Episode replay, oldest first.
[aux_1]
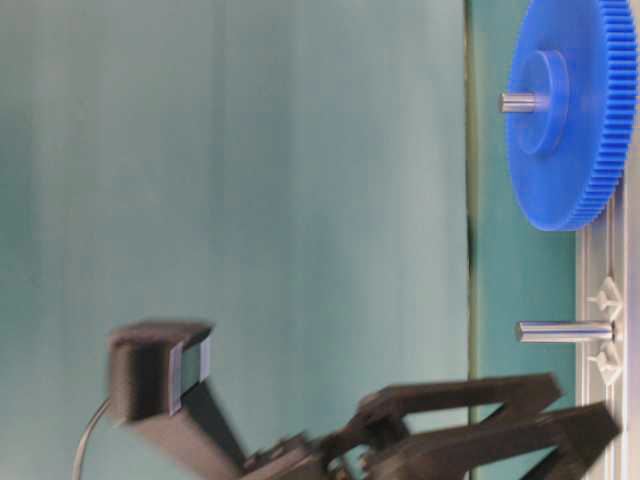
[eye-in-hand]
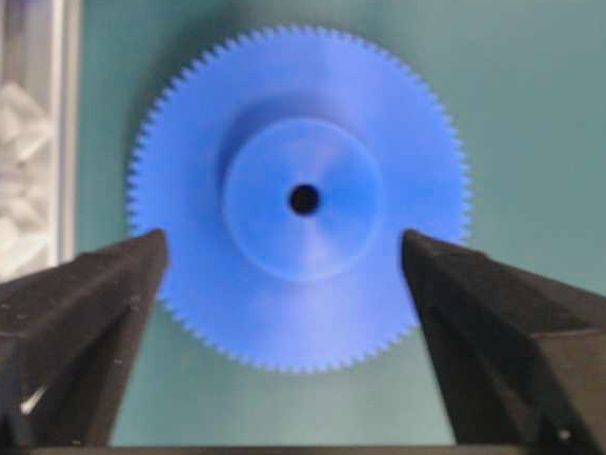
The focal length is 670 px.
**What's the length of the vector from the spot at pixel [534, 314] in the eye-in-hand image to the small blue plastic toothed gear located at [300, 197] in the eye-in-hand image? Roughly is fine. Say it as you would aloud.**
six inches

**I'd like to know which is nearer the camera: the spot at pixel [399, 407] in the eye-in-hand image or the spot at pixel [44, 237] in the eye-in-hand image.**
the spot at pixel [44, 237] in the eye-in-hand image

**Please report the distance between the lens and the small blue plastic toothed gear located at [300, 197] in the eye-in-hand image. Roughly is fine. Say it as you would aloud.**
nine inches

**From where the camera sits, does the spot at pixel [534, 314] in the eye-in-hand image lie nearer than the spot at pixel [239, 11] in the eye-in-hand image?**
yes

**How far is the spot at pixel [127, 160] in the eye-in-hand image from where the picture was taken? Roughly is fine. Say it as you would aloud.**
ten inches

